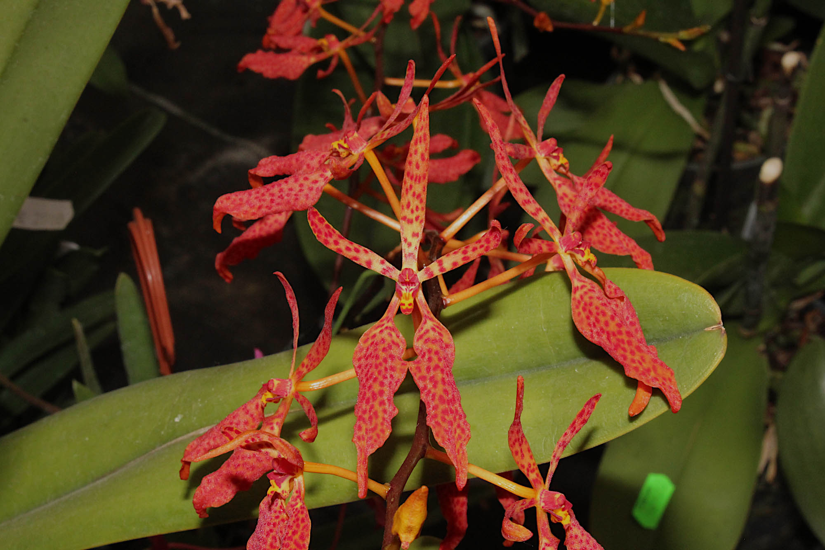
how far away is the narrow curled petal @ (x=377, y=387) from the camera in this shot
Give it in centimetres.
Estimated at 15.5 cm.

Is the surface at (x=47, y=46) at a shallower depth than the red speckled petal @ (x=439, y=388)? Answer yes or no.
No.

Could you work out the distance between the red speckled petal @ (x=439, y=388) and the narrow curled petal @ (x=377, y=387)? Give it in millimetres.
Somewhere around 12 mm.

